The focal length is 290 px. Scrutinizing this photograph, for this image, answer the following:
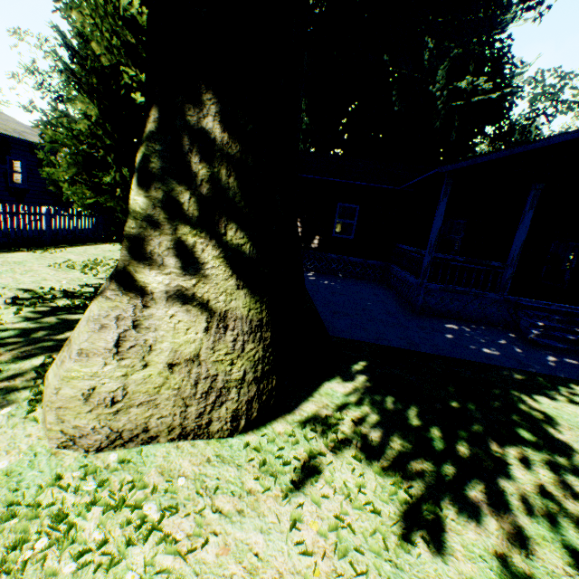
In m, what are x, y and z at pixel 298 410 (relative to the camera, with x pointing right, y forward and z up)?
(0.13, 3.88, -1.62)

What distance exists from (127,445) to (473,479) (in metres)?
3.67

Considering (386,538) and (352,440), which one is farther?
(352,440)

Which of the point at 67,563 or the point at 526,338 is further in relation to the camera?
the point at 526,338

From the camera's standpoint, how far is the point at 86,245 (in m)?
13.0

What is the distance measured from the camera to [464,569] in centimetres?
227

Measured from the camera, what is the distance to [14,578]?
1.84m

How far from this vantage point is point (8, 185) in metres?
15.9

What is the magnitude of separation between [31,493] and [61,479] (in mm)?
194

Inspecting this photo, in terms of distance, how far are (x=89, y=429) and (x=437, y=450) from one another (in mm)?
3800

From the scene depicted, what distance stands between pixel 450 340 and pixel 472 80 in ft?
97.5

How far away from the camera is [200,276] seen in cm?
293

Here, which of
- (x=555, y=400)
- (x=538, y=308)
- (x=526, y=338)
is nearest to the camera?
(x=555, y=400)

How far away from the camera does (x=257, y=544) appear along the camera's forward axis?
2.23m

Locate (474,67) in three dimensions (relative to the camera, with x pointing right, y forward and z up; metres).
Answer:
(16.09, 25.17, 19.31)

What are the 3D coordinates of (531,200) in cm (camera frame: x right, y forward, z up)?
(716, 857, 264)

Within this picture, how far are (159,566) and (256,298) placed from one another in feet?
7.38

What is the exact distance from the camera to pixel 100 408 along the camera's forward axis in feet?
8.93

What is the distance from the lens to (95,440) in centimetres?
275

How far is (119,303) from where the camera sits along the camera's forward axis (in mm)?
2920

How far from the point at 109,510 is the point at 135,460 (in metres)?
0.50

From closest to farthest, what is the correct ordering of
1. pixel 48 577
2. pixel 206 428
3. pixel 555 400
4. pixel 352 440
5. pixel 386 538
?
pixel 48 577
pixel 386 538
pixel 206 428
pixel 352 440
pixel 555 400
